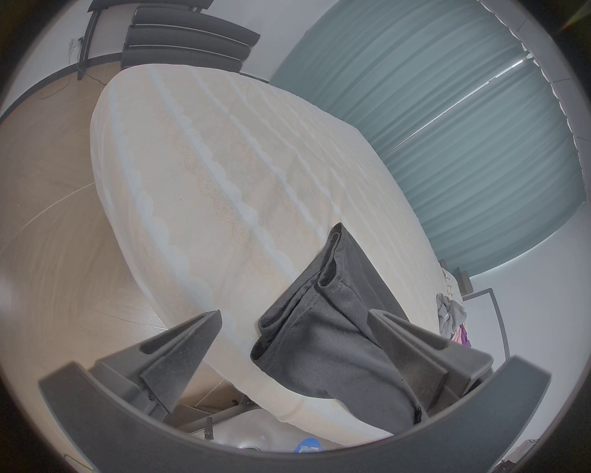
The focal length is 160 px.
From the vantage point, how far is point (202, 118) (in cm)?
15.9

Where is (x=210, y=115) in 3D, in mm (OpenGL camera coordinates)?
(-115, 165, -169)

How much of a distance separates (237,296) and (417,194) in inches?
69.76

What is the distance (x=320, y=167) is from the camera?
0.287 m

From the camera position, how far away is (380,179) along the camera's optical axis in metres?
0.648

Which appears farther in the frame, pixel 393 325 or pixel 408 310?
pixel 408 310

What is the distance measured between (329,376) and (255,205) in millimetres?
187

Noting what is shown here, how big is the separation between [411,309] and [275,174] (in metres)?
0.416

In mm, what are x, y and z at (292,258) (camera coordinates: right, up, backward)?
(-3, -22, -165)

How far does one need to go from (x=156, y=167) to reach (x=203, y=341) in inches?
5.94

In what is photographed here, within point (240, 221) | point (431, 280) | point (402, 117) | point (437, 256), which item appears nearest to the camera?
point (240, 221)

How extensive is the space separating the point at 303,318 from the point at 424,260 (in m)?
0.808

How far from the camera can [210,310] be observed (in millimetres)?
107

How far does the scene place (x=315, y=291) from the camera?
0.151m

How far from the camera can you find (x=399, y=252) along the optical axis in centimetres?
39.2

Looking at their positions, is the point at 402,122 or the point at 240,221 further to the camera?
the point at 402,122

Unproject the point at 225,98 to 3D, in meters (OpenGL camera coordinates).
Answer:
(-0.119, 0.238, -0.206)

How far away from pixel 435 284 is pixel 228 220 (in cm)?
100.4

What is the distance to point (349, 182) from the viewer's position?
35.1cm

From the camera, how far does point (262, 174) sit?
18.6 cm

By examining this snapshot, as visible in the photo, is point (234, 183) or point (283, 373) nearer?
point (283, 373)

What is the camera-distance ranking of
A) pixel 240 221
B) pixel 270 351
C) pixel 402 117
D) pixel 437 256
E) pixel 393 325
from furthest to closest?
pixel 437 256 > pixel 402 117 > pixel 240 221 > pixel 270 351 > pixel 393 325

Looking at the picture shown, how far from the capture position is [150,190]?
0.106m
